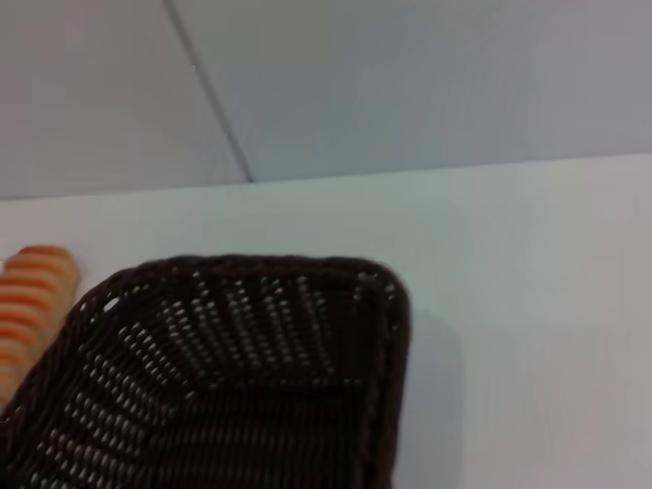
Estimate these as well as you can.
If you measured straight from the spot at pixel [207, 60] to the long bread at [30, 305] with a ruler, what would you get (m)? Roughly is fine. Tell me briefly. It may not be in the frame, in which case answer 'can't see it'.
About 0.23 m, straight-line.
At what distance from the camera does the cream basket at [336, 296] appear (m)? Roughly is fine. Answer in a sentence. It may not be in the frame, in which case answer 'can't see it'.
can't see it
What's the distance from my viewpoint to the spot at pixel [38, 158] (m)? Roughly is fine. Answer in a sentence.
Its depth is about 0.57 m.
At which pixel can you see the black basket, and how far away, in m? It may not be in the frame, in which case answer 'can't see it'.
[235, 377], 0.45 m
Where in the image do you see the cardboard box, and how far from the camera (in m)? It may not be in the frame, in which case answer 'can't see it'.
can't see it
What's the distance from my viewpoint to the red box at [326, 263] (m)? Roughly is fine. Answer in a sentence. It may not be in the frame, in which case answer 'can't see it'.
can't see it
